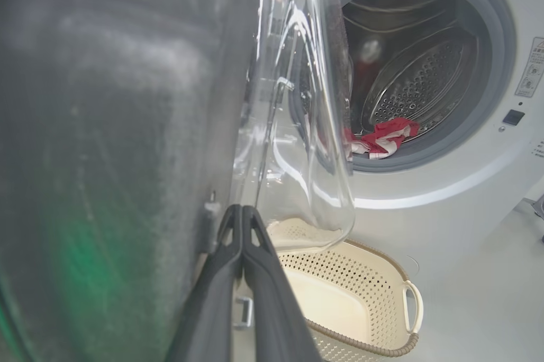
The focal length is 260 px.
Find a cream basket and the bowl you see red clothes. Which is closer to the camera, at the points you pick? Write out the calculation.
Cream basket: at (364, 269), depth ≈ 51.6 cm
Bowl you see red clothes: at (384, 138), depth ≈ 45.8 cm
Depths: 45.8 < 51.6
Closer: bowl you see red clothes
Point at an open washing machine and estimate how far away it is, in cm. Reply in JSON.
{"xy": [453, 193], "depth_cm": 42.7}
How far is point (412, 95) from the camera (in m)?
0.411
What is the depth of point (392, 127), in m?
0.449
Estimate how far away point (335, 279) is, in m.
0.555
